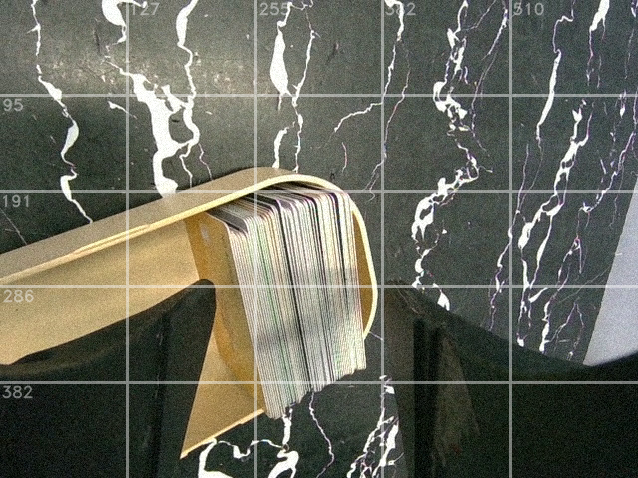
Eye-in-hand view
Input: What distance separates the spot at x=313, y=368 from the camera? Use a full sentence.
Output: Looking through the camera, the spot at x=313, y=368 is about 16.6 centimetres away.
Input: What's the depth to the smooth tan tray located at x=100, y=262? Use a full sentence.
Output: Relative to the camera, the smooth tan tray located at x=100, y=262 sits at a depth of 16.9 centimetres.
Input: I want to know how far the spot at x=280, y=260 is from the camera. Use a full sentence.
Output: The distance from the camera to the spot at x=280, y=260 is 14.4 centimetres.
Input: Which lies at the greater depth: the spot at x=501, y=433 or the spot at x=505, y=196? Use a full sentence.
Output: Of the spot at x=501, y=433 and the spot at x=505, y=196, the one with the larger depth is the spot at x=505, y=196.
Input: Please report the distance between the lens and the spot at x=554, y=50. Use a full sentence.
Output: Relative to the camera, the spot at x=554, y=50 sits at a depth of 25.9 centimetres.
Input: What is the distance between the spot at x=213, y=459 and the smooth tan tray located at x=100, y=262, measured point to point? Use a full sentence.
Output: The spot at x=213, y=459 and the smooth tan tray located at x=100, y=262 sit about 13.7 centimetres from each other.
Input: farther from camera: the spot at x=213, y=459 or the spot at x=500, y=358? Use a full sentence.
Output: Checking the spot at x=213, y=459 against the spot at x=500, y=358, the farther from the camera turns out to be the spot at x=213, y=459.
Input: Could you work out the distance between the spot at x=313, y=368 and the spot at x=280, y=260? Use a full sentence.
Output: The vector from the spot at x=313, y=368 to the spot at x=280, y=260 has a length of 5.3 centimetres.
